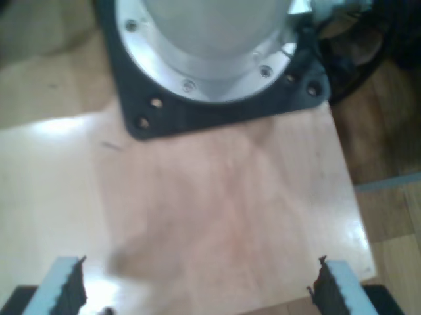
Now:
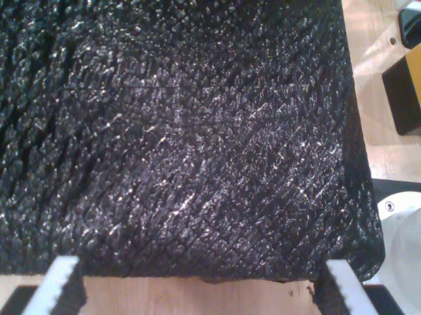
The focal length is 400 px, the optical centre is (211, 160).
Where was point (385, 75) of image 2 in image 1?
out of view
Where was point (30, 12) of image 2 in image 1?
out of view
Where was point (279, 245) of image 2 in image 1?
out of view
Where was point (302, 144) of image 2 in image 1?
out of view
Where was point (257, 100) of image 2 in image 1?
out of view
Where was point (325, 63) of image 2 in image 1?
out of view
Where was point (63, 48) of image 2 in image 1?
out of view
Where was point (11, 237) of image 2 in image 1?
out of view
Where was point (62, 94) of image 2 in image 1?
out of view
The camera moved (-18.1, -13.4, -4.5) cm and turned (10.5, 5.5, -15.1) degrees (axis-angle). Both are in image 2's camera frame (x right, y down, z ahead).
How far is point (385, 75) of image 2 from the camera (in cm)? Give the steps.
Same point in image 1: out of view, so can't triangulate
Estimated depth ≈ 39.1 cm
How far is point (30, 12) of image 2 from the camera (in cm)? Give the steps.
Same point in image 1: out of view, so can't triangulate
Estimated depth ≈ 23.6 cm
